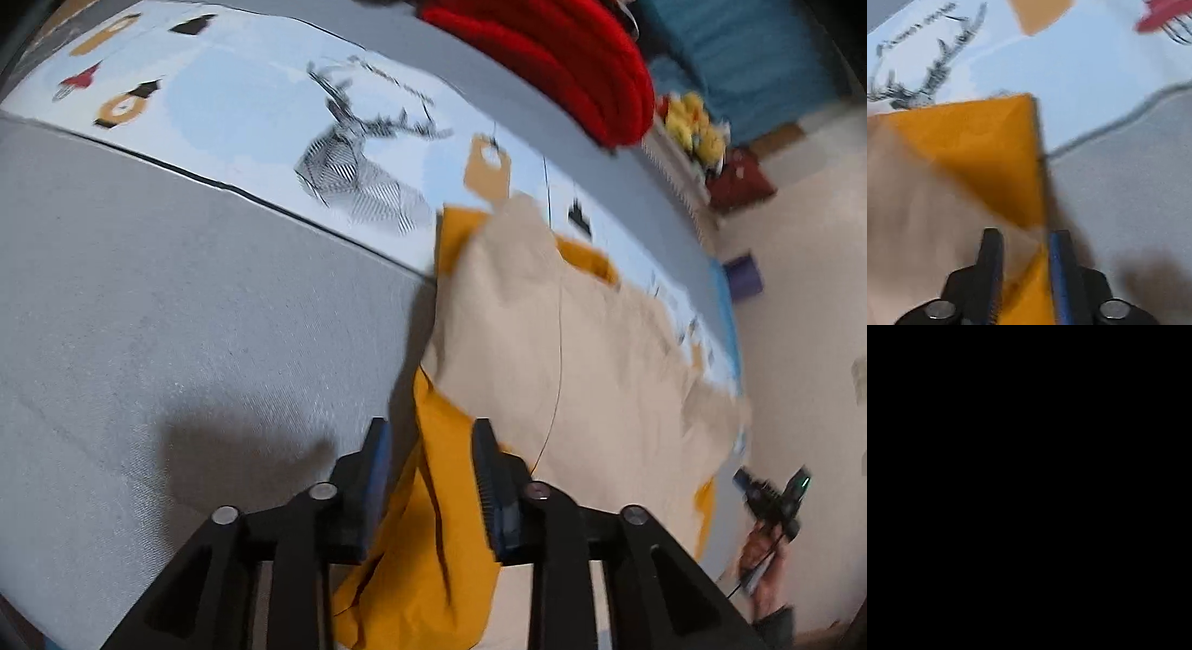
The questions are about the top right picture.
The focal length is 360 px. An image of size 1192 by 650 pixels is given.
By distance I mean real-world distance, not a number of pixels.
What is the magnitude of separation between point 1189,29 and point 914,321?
266 mm

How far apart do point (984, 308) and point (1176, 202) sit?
15.9 cm

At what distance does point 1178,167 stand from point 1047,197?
0.087 metres

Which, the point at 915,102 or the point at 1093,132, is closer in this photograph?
the point at 1093,132

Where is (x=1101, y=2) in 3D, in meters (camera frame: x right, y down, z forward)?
(0.063, -0.139, 0.294)

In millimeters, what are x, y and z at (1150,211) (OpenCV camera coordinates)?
(72, 30, 209)

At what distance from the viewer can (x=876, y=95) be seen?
14.90 inches

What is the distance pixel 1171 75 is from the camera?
23.9 centimetres

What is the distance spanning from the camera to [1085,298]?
84 mm

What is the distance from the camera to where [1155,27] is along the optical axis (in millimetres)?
260

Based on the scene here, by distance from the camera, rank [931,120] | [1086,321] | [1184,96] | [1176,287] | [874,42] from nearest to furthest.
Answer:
[1086,321] < [1176,287] < [1184,96] < [931,120] < [874,42]

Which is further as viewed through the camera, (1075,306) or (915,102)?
(915,102)

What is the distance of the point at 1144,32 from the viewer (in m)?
0.262

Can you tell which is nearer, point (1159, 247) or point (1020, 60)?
point (1159, 247)

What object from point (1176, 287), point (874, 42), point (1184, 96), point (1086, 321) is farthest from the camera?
point (874, 42)

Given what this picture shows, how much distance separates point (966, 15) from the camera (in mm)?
368

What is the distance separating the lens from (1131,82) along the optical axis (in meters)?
0.250

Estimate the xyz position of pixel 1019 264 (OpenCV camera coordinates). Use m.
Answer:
(-0.005, 0.058, 0.202)

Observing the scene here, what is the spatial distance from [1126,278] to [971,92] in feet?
0.661

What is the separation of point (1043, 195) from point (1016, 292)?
7.0 cm

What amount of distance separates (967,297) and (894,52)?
0.384 metres

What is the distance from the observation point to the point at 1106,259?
0.686 feet

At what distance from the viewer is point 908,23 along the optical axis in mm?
414
